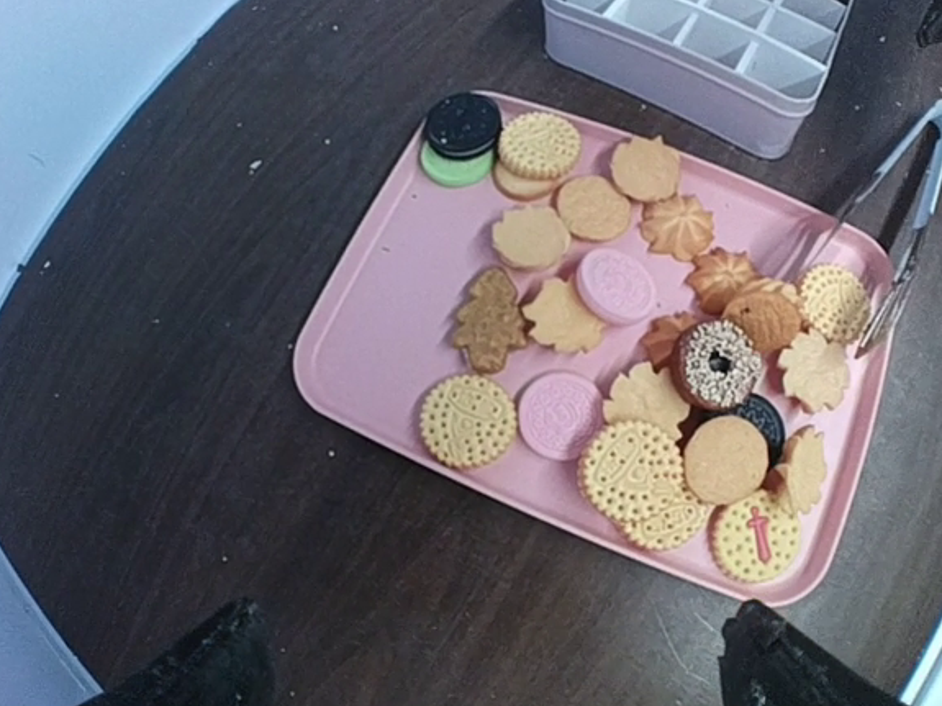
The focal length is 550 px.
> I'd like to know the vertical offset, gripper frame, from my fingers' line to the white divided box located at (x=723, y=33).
Up: 151 mm
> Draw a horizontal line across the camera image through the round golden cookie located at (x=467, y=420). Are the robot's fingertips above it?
No
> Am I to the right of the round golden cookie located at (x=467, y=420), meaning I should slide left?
Yes
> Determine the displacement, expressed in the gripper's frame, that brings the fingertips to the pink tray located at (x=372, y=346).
Left: 68 mm; down: 32 mm; forward: 209 mm
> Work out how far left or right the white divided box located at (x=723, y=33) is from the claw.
Right: 138 mm
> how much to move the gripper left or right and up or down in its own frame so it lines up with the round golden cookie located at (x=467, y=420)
Left: 14 mm; down: 54 mm
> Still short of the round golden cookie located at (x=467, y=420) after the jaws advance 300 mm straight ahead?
No
